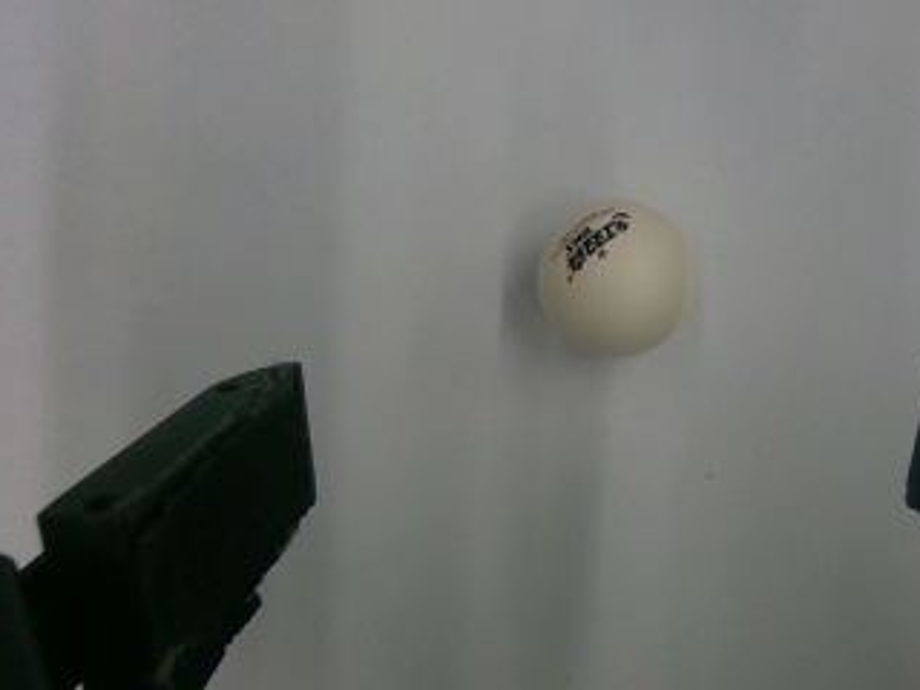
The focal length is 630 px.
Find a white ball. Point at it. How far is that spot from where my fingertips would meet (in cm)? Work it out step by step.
Where the fingertips would meet: at (608, 386), depth ≈ 11.4 cm
White ball: at (613, 277), depth ≈ 14.5 cm
Ahead = object depth − fingertip depth = 14.5 − 11.4 = 3.1 cm
Right of the fingertips ≈ 0.4 cm
Down from the fingertips ≈ -2.3 cm
Distance = √(ahead² + right² + down²) = √(3.1² + 0.4² + (-2.3)²) = 3.9 cm
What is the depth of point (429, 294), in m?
0.182
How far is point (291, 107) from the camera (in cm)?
17.7
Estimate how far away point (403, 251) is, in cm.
18.1
